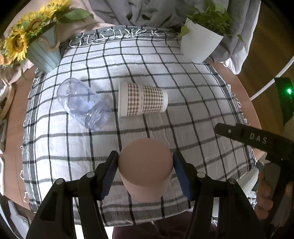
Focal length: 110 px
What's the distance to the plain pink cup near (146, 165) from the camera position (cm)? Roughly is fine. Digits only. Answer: 10
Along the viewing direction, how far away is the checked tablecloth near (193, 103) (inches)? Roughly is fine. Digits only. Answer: 11
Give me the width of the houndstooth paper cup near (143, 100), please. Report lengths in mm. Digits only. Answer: 57
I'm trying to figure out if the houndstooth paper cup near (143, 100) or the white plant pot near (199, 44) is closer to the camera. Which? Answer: houndstooth paper cup
